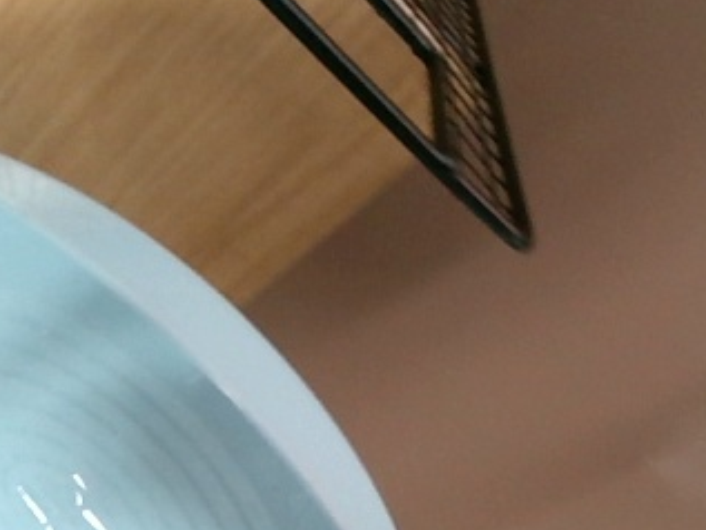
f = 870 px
The camera is separated from pixel (597, 366) by 527 millimetres.
The camera is separated from pixel (337, 499) by 136 millimetres.
The camera is separated from pixel (159, 283) by 137 millimetres.
The camera is separated from pixel (210, 446) by 161 millimetres.
The camera is separated from pixel (79, 511) by 194 millimetres.
